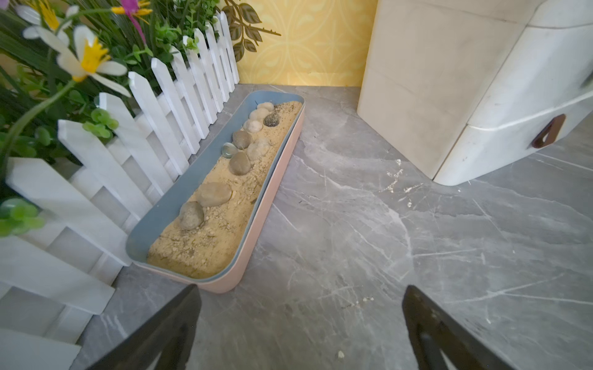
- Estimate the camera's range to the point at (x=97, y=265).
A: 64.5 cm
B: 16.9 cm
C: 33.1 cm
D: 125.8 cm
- B: 16.9 cm
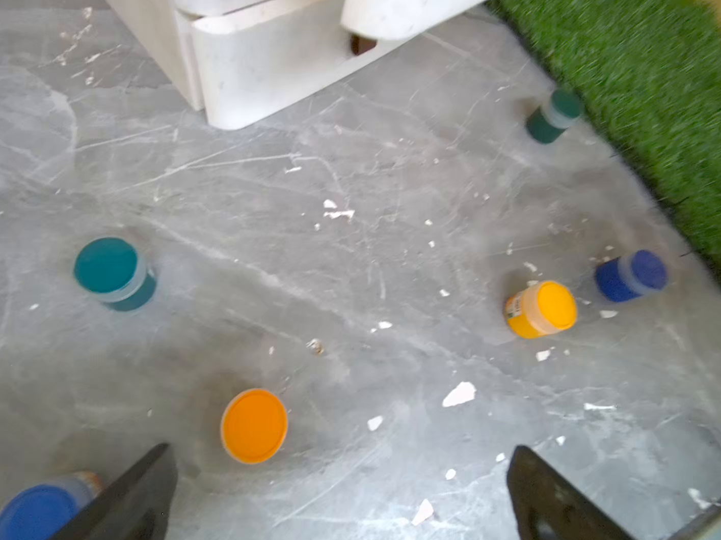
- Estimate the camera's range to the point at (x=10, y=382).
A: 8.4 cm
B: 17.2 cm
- B: 17.2 cm
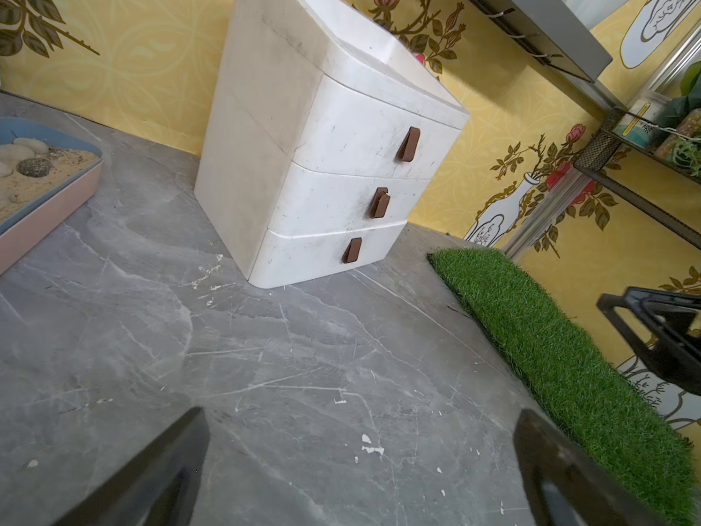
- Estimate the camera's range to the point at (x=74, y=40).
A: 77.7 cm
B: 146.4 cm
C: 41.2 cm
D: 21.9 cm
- C: 41.2 cm
